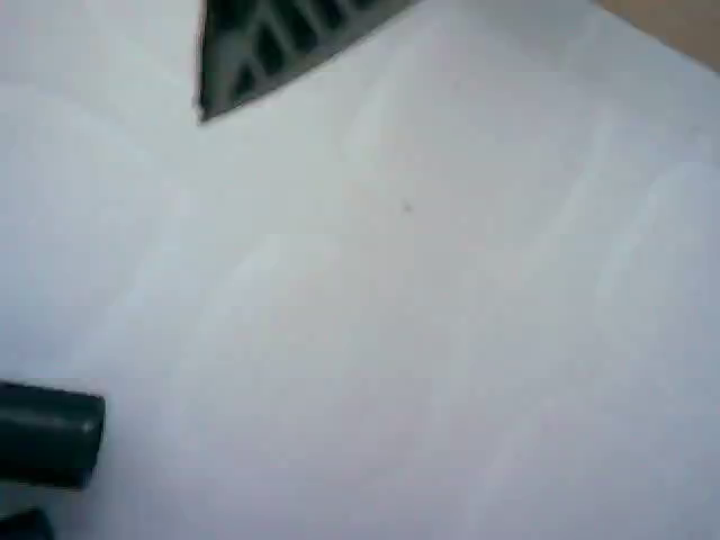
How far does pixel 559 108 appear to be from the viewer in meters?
0.245

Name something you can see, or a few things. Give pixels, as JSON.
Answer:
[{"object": "sleeve", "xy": [45, 440]}]
